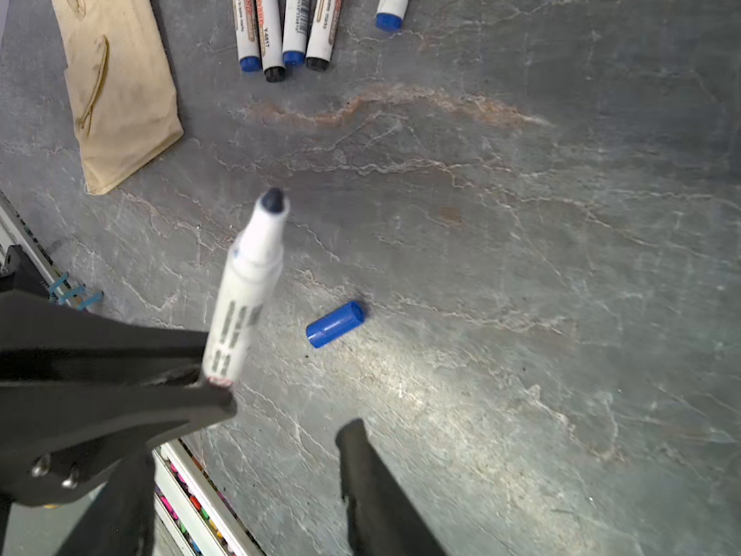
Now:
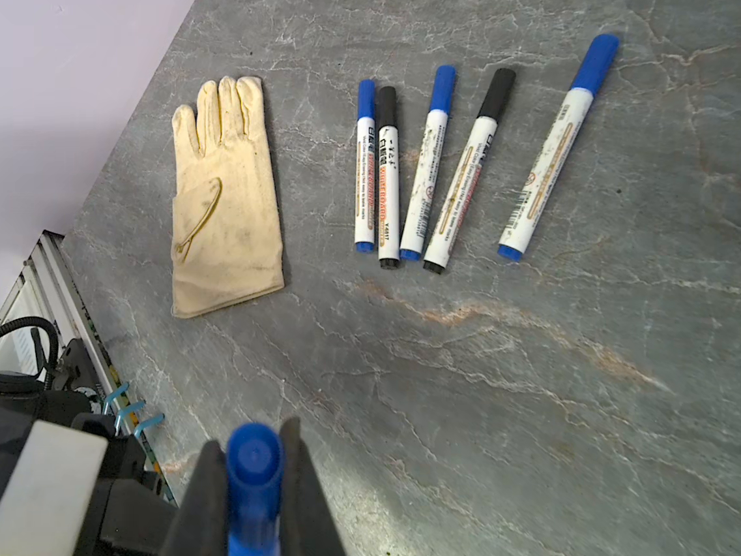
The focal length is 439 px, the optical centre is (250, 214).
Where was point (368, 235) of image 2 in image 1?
[251, 49]
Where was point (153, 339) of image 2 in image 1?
[79, 224]
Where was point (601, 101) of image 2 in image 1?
out of view
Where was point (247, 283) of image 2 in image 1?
[148, 140]
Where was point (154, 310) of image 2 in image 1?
[74, 196]
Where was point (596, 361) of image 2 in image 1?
[479, 115]
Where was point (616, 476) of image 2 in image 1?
[499, 226]
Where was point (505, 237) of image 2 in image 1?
[381, 4]
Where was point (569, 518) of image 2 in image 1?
[458, 278]
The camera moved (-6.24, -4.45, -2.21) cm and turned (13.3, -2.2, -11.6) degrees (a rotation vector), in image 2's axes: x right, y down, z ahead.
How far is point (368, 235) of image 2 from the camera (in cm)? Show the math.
In image 1: (251, 49)
Lens distortion: small, but non-square pixels can throw off triangulation
Depth ≈ 32.5 cm
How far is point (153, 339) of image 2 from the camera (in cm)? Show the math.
In image 1: (79, 224)
Lens distortion: small, but non-square pixels can throw off triangulation
Depth ≈ 46.1 cm
